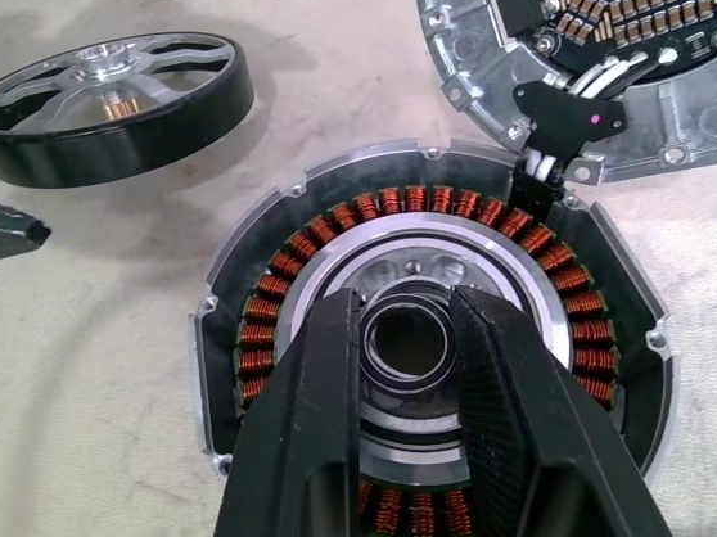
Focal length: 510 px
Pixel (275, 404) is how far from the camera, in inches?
Around 2.6in.
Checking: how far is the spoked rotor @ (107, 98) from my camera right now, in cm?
That's 16.2cm.
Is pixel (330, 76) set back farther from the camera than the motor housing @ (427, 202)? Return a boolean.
True
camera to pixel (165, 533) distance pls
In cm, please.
Approximately 11.4cm.
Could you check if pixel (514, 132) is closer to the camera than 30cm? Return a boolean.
True
